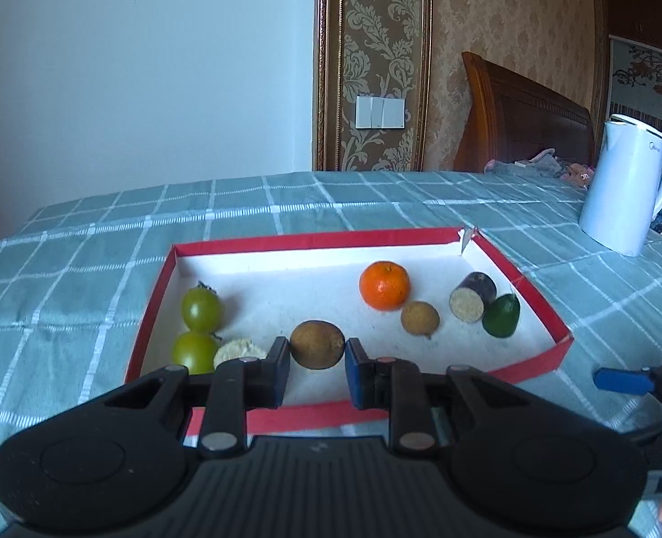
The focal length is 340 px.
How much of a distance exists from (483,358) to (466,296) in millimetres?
54

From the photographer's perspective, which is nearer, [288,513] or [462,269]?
[288,513]

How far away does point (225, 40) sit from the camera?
62.3 cm

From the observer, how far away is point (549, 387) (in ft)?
0.685

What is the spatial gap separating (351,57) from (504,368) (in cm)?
80.3

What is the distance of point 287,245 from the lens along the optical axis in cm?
32.1

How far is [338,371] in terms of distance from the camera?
0.224 meters

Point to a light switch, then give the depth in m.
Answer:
[378, 112], 0.844 m

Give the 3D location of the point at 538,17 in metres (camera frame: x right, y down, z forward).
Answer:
(1.075, -1.262, 1.105)

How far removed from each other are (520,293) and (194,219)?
0.399m

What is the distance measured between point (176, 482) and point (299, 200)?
0.471 metres

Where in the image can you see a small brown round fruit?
(317,349)

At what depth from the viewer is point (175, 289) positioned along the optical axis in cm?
28.3

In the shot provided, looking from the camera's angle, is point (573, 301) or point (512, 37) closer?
point (573, 301)

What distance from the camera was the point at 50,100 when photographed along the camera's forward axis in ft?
1.554

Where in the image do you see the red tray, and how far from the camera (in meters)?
[526,290], 0.271 meters

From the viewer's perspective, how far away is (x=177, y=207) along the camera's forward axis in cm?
46.3

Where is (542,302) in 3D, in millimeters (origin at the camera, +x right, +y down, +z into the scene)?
(183, 30, 249)

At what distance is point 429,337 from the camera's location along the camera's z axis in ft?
0.843

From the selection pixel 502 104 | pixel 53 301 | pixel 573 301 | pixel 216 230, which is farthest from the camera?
pixel 502 104

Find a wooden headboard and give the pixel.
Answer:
[523, 121]
